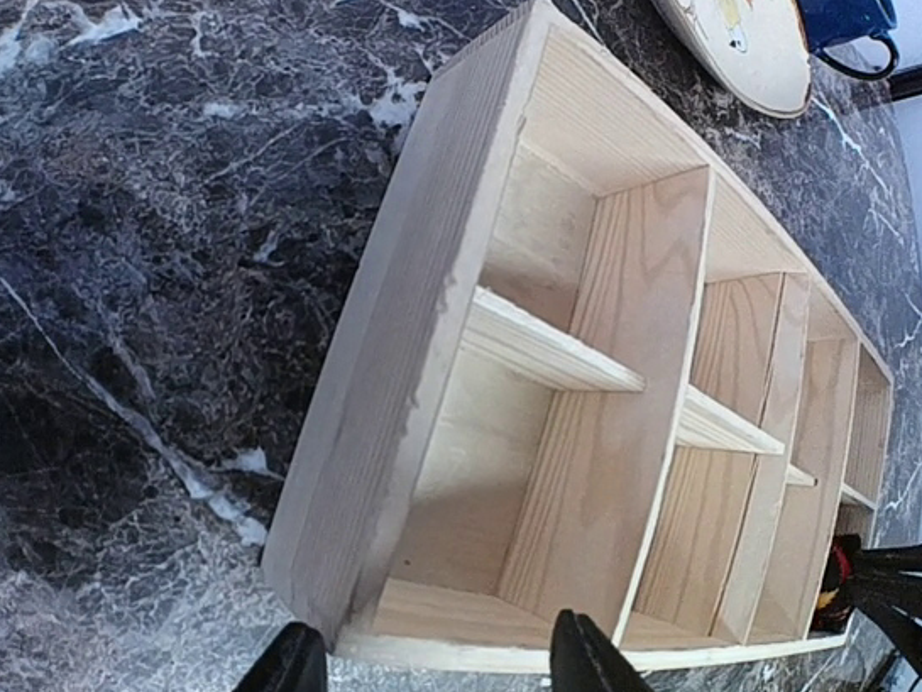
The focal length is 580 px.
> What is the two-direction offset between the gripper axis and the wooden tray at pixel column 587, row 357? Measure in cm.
It's 3.9 centimeters right and 2.4 centimeters up.
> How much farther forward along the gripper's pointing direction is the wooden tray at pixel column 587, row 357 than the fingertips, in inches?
Something like 2.7 inches.
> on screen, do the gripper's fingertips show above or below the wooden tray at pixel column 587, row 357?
The gripper's fingertips appear below the wooden tray at pixel column 587, row 357 in the picture.
